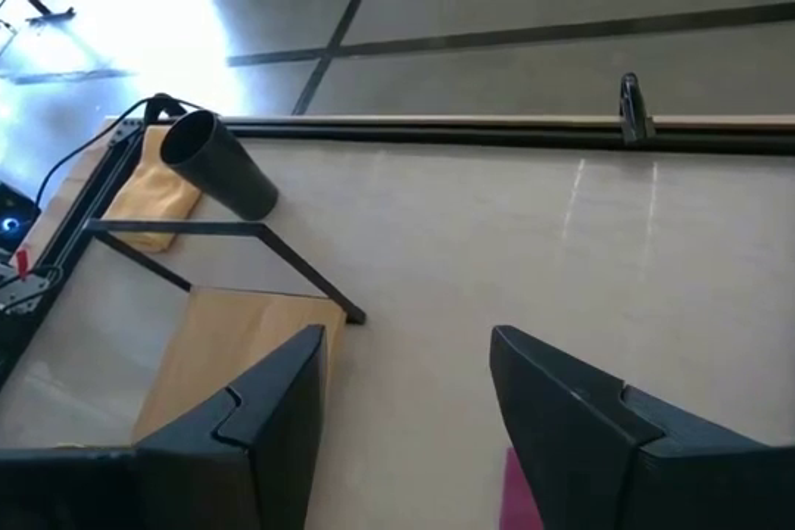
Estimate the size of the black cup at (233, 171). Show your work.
Real span ≈ 14.2 cm
Edge pixels: (172, 126), (275, 202)
Span in pixels = sqrt((275 - 172)^2 + (202 - 126)^2) = 128 px
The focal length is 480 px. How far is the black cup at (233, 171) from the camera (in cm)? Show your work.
Depth = focal length * real span / span in pixels = 480 * 14.2 / 128 = 53.2 cm
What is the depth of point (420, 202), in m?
0.52
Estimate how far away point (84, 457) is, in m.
0.03
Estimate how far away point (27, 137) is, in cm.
320.5
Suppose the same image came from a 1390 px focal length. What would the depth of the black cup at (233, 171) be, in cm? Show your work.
Depth = focal length * real span / span in pixels = 1390 * 14.2 / 128 = 154.2 cm
